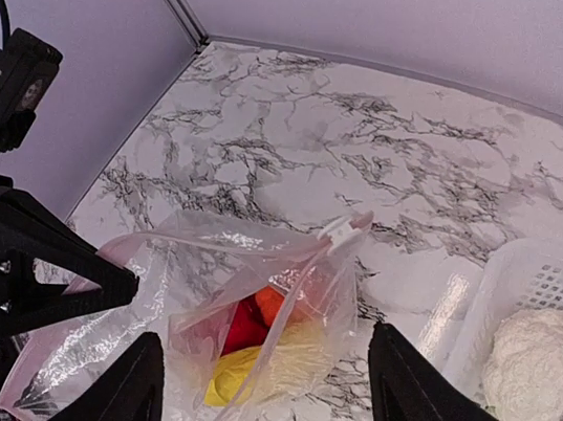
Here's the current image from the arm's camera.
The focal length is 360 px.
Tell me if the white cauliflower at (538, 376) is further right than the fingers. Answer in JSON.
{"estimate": true}
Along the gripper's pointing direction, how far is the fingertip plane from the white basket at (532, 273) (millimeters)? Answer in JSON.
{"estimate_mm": 105}
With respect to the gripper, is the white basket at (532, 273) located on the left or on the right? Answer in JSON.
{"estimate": "right"}
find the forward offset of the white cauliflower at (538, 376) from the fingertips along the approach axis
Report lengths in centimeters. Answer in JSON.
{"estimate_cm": 3.5}
